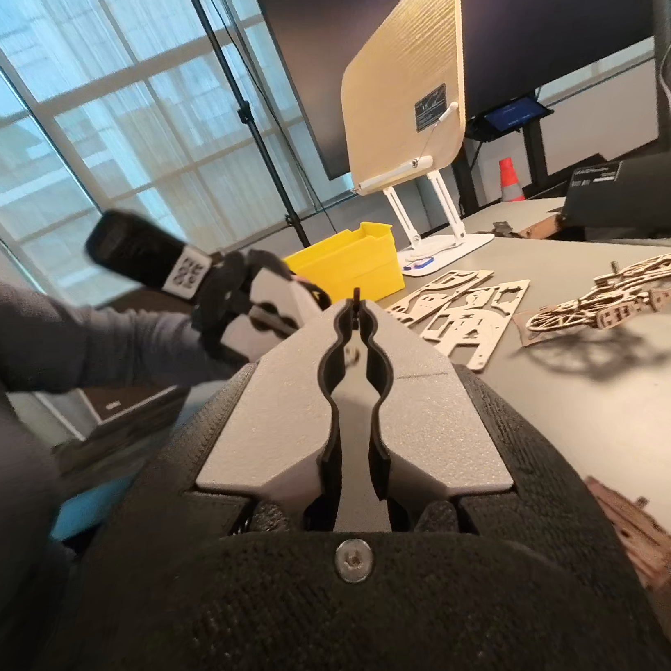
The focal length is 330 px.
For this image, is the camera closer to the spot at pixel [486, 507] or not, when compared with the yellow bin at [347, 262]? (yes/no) yes
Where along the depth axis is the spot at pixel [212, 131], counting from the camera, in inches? 102.0
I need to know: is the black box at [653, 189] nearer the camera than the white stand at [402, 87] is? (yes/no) yes
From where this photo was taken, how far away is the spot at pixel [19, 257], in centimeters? 271.1
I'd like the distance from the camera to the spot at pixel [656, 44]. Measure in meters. 0.450
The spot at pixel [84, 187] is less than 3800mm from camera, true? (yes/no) yes
